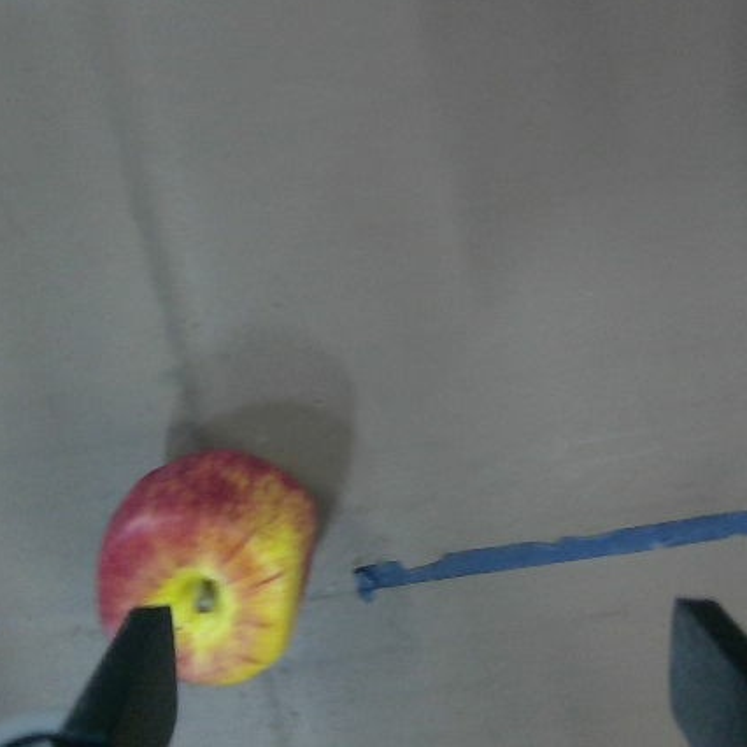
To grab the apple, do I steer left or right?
left
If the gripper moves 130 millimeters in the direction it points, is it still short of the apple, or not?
no
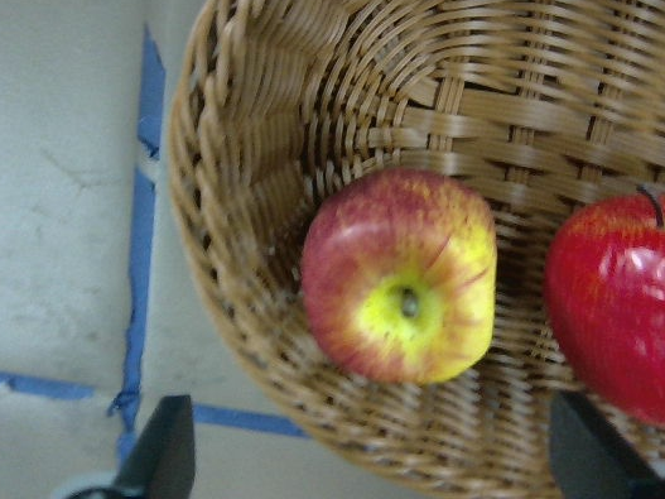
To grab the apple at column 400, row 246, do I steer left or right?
right
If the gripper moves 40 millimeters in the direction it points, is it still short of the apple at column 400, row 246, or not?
no
